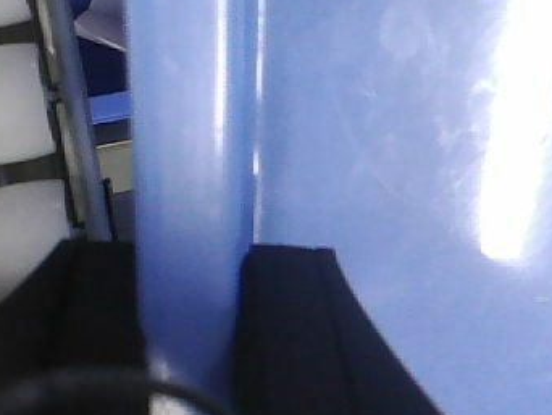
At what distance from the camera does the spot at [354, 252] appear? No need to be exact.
6in
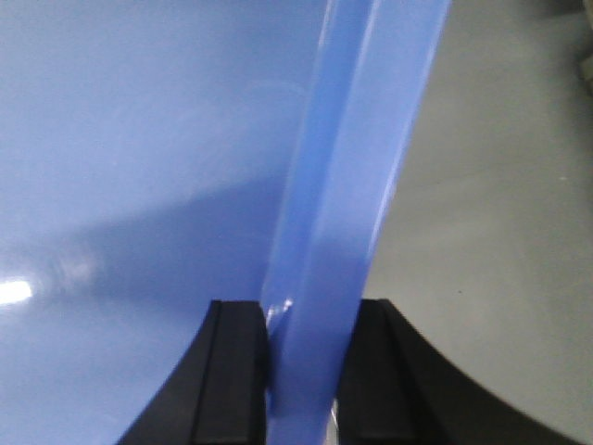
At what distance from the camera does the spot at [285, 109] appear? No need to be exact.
7in
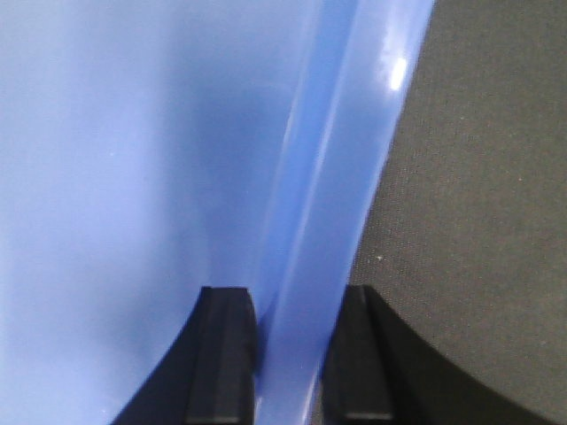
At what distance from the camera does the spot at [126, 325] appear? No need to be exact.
6in
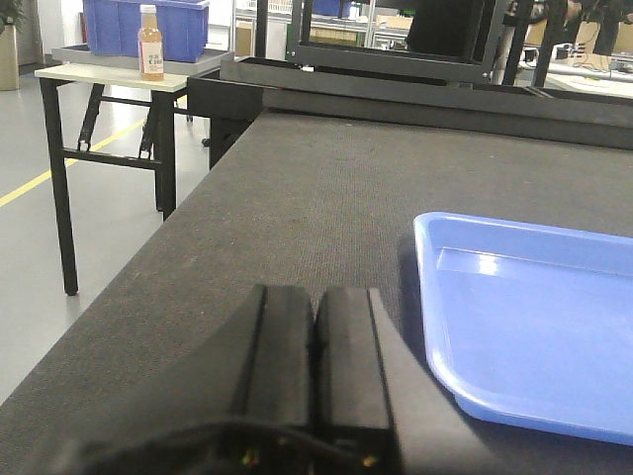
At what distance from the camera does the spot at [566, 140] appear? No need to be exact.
37in
